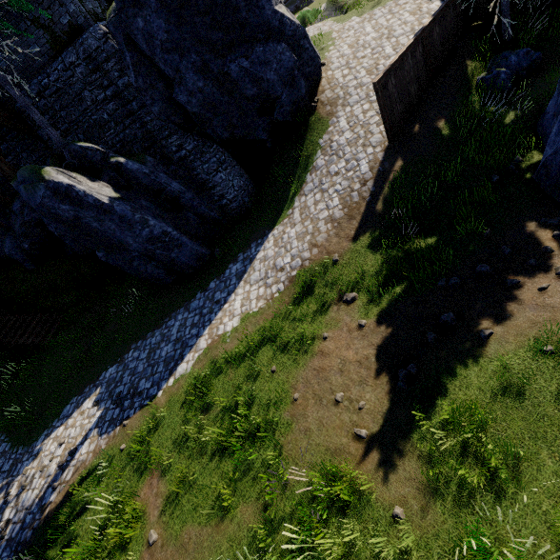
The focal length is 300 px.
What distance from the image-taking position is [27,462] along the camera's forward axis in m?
10.6

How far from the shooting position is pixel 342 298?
8.48 meters

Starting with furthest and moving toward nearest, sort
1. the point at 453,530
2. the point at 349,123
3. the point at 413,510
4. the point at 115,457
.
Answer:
the point at 349,123 > the point at 115,457 > the point at 413,510 > the point at 453,530

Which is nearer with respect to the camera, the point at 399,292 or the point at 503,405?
the point at 503,405

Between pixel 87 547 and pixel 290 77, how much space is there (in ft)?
51.8

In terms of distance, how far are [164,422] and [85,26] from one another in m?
14.1

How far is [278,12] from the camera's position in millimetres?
10902

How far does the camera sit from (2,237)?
51.2 feet

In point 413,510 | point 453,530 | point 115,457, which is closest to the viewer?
point 453,530

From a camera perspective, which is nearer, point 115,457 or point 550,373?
point 550,373

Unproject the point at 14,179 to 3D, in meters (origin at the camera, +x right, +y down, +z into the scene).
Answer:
(-9.20, -3.48, 10.74)

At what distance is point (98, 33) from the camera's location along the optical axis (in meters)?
11.1

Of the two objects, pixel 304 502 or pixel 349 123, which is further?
pixel 349 123

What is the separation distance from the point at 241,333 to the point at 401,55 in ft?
32.1

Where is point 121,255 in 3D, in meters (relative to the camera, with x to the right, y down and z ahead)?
(-6.59, -1.00, 12.77)

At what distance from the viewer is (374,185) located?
32.2 ft

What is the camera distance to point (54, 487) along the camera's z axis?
29.9 ft

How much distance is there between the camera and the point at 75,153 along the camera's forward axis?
37.3 feet

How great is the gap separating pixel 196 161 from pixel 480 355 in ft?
40.7

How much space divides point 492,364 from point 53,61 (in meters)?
17.4

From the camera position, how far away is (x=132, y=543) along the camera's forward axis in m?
6.90

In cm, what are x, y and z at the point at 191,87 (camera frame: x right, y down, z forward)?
(-304, -667, 1071)

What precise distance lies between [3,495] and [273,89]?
55.7 feet
